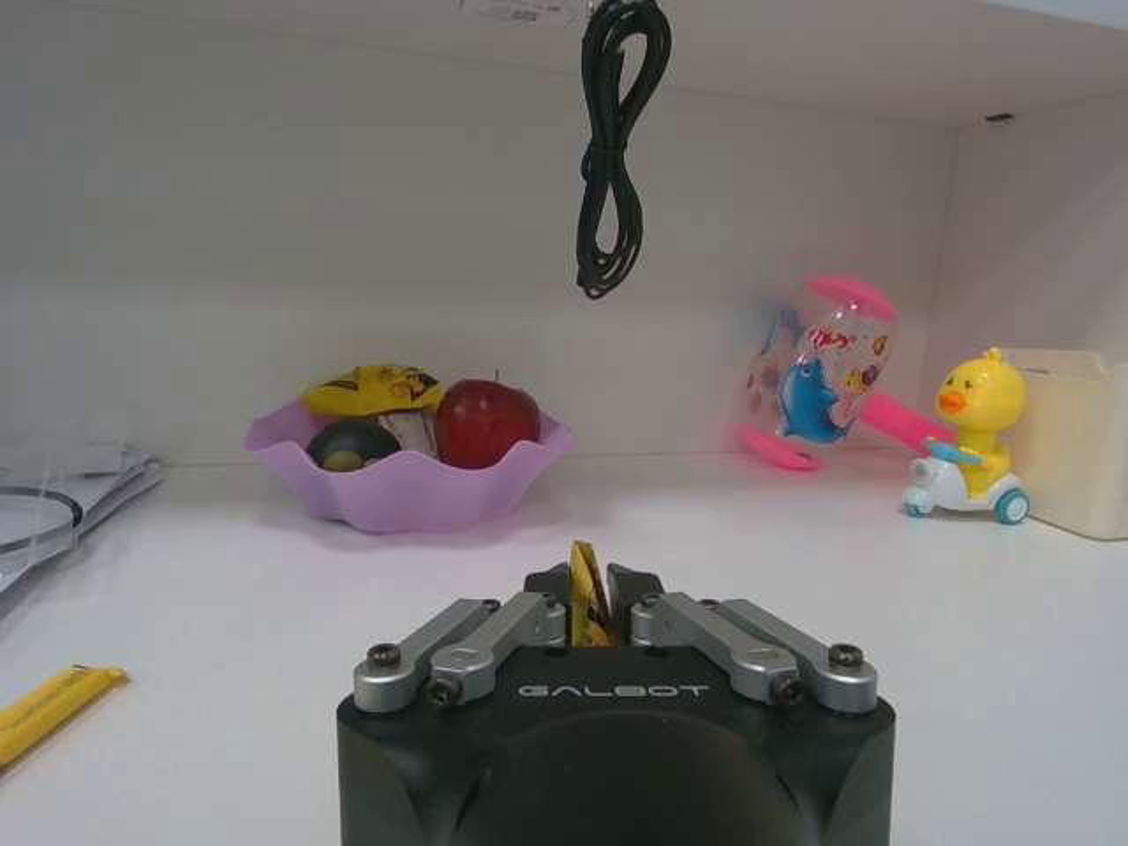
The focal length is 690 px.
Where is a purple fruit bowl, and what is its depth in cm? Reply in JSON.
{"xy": [409, 492], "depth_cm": 39.9}
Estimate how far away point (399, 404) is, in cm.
47.8
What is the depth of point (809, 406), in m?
0.588
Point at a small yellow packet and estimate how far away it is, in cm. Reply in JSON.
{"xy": [381, 388], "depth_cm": 47.8}
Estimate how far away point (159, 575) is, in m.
0.357
